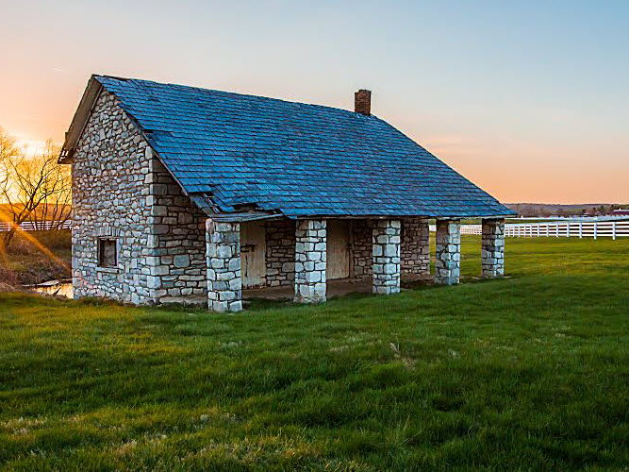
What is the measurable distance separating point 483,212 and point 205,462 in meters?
17.1

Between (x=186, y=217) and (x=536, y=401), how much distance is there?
1159 cm

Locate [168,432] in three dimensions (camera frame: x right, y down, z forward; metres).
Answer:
(-1.30, 1.75, 5.08)

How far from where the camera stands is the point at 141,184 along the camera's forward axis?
611 inches

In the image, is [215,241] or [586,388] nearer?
[586,388]

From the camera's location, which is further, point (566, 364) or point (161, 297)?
point (161, 297)

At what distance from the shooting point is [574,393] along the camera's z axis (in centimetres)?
627

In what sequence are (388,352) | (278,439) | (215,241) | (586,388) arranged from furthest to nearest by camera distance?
1. (215,241)
2. (388,352)
3. (586,388)
4. (278,439)

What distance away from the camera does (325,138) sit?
19.7 meters

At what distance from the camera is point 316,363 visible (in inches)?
294

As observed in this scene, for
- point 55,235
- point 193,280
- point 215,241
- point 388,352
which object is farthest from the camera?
point 55,235

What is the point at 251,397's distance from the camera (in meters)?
6.12

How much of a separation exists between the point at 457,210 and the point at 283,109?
701 centimetres

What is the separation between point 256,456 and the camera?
4492mm

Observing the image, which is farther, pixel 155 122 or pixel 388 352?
pixel 155 122

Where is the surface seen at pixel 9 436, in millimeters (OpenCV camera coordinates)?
(-2663, 1751, 4966)

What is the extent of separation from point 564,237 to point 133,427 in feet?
126

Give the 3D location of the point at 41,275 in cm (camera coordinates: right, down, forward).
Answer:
(-1323, 190, 2758)

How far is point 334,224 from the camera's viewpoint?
20.1 m

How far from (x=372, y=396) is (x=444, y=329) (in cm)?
411

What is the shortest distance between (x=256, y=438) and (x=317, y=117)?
1712 centimetres

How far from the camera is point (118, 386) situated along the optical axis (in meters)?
6.63

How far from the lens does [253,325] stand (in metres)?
10.7
